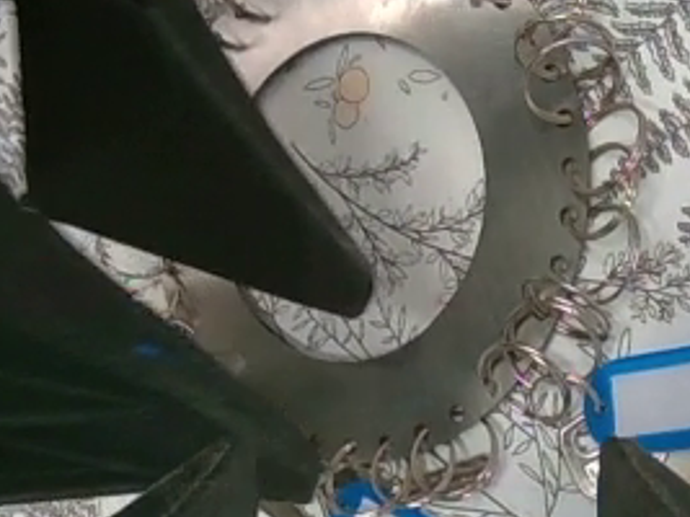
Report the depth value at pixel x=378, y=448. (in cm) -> 26.1
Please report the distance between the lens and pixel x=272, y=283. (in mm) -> 223
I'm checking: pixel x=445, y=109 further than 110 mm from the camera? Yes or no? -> Yes.
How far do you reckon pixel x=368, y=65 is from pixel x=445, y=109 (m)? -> 0.028
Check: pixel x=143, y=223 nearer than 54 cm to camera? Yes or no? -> Yes.
